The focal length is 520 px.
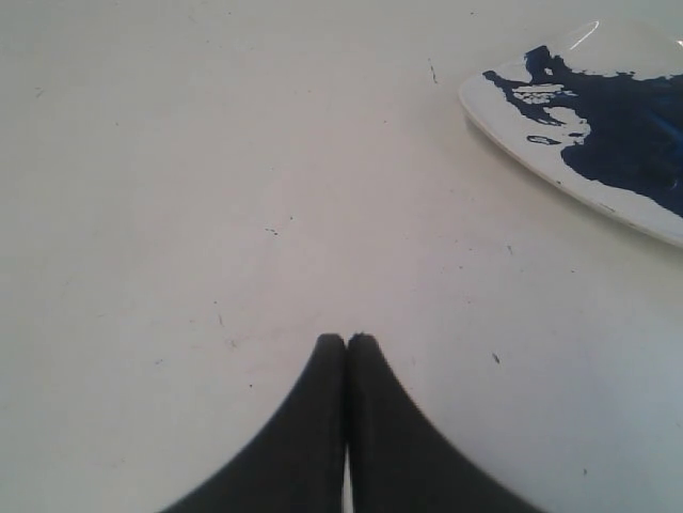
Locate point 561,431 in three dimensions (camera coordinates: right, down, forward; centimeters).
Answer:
(9.7, 8.7, 23.2)

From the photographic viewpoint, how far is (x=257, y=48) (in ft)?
1.584

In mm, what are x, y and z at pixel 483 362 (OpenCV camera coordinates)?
(70, 63, 256)

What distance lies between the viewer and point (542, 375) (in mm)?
251

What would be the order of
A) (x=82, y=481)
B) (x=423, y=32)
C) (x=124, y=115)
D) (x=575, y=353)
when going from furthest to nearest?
(x=423, y=32), (x=124, y=115), (x=575, y=353), (x=82, y=481)

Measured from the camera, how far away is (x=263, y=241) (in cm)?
31.4

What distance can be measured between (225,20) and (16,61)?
0.623ft

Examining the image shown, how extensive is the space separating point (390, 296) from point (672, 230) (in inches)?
6.55

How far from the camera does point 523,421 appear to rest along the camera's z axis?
0.769ft

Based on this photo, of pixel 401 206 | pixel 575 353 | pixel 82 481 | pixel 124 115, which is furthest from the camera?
pixel 124 115

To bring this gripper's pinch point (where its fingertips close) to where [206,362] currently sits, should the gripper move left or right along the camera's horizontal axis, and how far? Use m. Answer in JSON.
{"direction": "left", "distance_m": 0.066}

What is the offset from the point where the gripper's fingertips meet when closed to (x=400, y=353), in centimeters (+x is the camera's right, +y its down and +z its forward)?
(2.8, 2.7, 14.0)

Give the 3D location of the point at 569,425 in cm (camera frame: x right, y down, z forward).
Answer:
(10.1, 8.5, 23.3)

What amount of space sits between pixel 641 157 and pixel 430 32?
235mm

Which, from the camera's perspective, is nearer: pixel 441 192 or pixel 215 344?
pixel 215 344

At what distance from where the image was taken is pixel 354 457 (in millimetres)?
90

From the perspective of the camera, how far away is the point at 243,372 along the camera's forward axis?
0.252 m

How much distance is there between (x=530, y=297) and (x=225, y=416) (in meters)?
0.168

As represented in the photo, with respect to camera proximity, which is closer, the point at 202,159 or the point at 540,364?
the point at 540,364

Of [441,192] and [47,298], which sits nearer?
[47,298]

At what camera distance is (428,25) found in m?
0.517

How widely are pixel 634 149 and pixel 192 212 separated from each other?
0.301m

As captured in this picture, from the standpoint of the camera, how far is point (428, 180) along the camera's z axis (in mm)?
355

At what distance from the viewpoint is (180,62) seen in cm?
46.4

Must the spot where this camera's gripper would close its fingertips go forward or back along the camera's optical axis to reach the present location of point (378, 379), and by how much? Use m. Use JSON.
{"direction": "back", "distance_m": 0.026}

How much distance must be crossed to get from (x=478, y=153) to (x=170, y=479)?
0.280m

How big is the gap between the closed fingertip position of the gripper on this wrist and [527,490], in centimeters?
14.0
